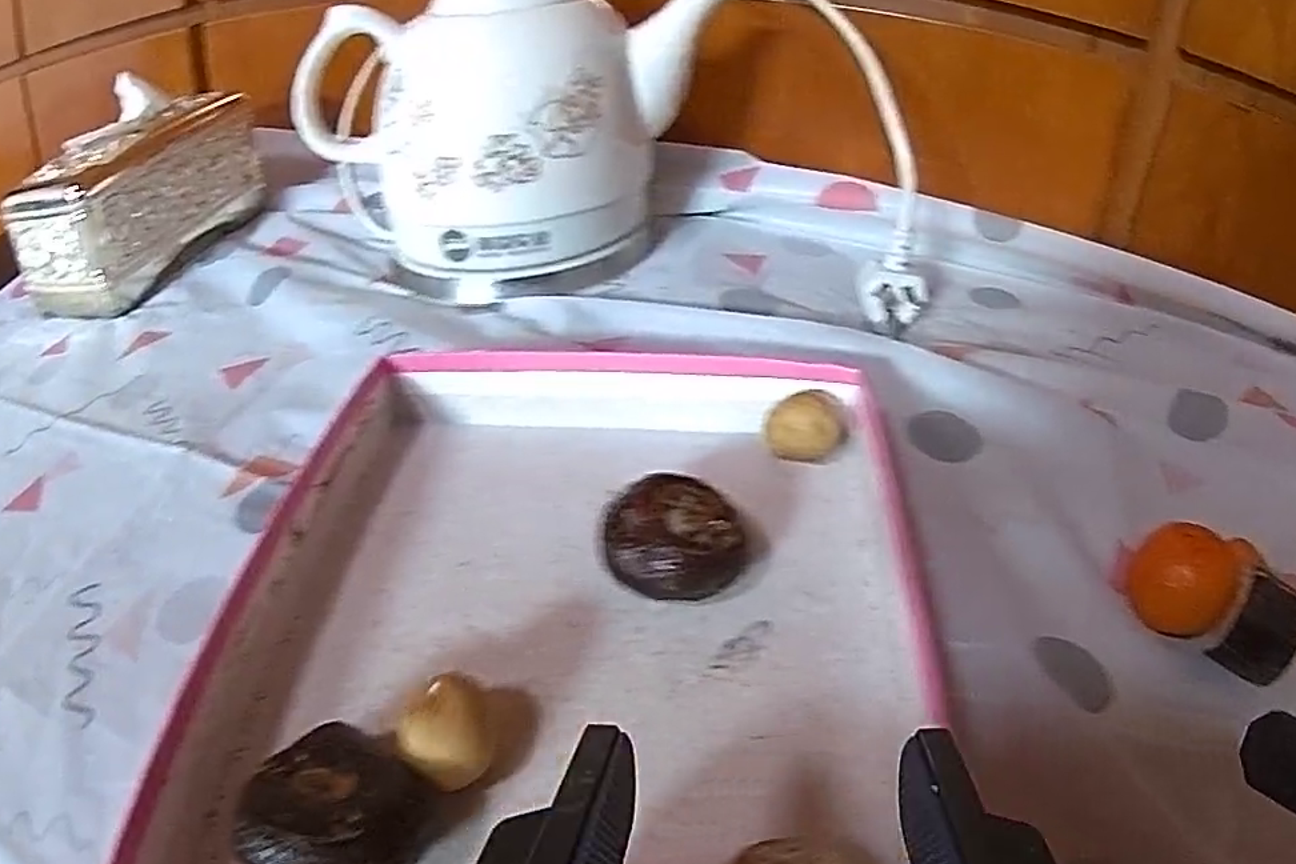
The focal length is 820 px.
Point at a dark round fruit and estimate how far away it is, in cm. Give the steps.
Pixel: (670, 536)
Opposite edges: (602, 536), (747, 536)
Span in pixels = 747 - 602 = 145 px
Real span ≈ 4.2 cm
Distance = focal length · real span / span in pixels = 820 · 4.2 / 145 = 23.8 cm
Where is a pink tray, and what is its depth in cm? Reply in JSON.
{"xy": [432, 536], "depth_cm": 25.6}
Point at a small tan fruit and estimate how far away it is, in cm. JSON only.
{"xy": [447, 742], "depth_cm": 18.0}
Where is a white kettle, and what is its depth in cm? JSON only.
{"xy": [520, 103], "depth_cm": 32.8}
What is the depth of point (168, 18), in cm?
48.5
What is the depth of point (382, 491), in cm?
27.1
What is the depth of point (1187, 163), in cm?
41.7
